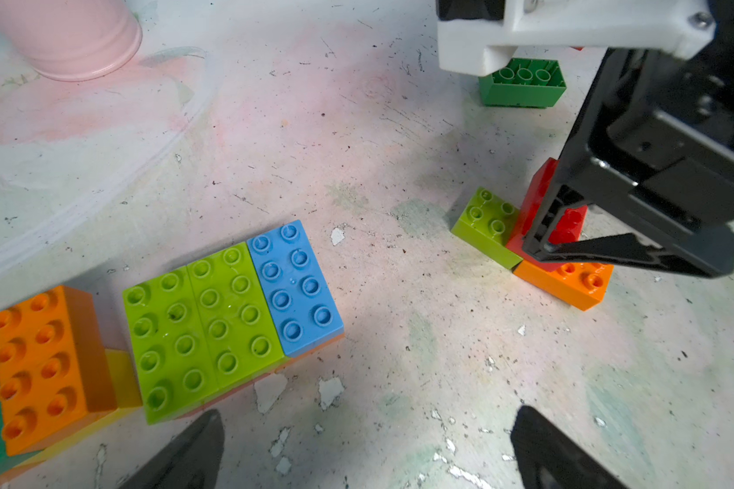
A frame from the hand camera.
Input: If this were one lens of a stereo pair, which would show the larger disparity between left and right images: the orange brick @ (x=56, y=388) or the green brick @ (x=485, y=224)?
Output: the orange brick
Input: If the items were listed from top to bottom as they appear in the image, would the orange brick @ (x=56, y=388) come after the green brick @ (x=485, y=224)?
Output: yes
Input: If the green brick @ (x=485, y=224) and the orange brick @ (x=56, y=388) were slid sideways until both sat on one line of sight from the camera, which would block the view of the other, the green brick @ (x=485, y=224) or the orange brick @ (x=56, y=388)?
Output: the orange brick
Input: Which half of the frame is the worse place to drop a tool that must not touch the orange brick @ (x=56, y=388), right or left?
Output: left
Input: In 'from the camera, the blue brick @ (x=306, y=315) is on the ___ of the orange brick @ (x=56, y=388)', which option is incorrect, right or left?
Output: left
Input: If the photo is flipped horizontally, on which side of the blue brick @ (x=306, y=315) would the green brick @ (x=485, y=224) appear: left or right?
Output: left
